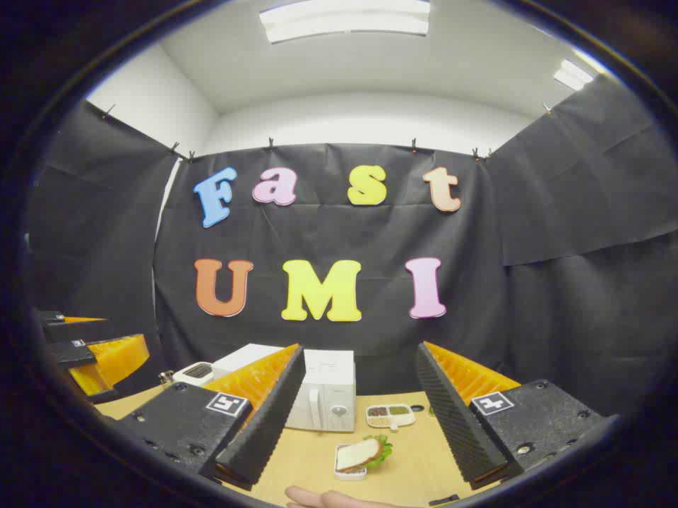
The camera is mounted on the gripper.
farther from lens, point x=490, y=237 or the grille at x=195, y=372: point x=490, y=237
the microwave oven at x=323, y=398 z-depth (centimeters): 48.1
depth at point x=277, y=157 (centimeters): 112.4
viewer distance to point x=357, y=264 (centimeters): 101.5
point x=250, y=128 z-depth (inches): 67.3
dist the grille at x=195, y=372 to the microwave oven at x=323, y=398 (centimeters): 43.9
